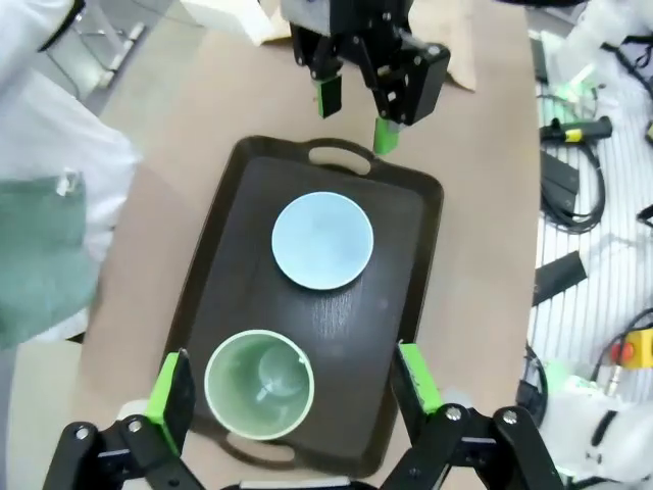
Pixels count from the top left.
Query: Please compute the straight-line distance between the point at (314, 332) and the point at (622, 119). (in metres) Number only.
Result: 0.908
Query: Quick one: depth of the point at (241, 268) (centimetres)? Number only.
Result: 46.4
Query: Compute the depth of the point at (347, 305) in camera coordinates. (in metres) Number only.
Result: 0.452
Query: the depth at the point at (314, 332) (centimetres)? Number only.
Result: 44.5
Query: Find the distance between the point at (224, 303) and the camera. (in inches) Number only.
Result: 17.9
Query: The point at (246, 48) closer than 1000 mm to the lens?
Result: yes
